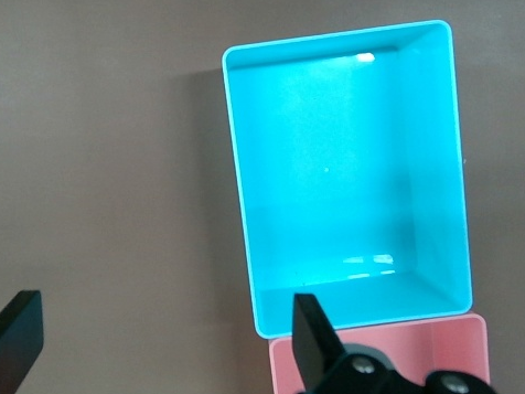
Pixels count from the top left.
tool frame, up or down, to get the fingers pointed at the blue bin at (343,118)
Up
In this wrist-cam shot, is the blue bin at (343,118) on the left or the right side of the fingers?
Right
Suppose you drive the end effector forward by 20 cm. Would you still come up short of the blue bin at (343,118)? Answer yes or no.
Yes
